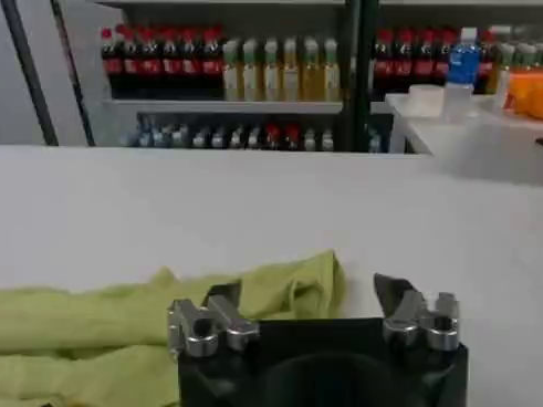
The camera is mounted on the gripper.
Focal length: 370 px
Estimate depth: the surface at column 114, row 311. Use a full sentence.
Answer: Along the camera's viewing axis, the surface at column 114, row 311 is 0.318 metres out.
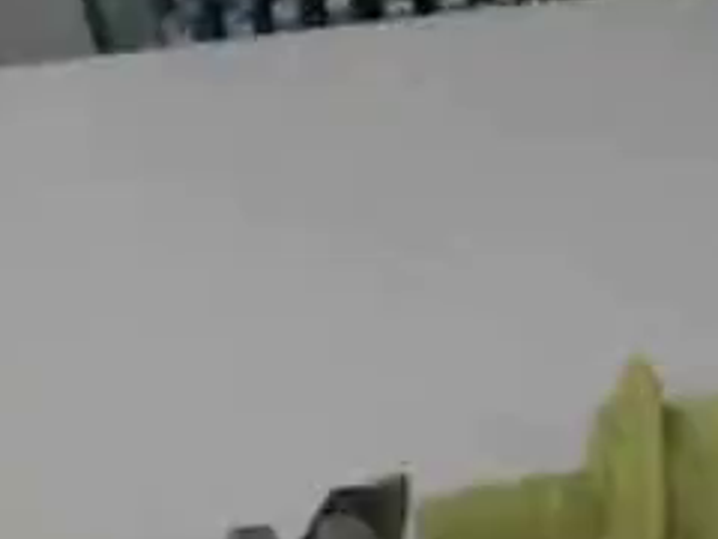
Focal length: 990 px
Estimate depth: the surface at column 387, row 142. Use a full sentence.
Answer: Along the camera's viewing axis, the surface at column 387, row 142 is 0.490 metres out.
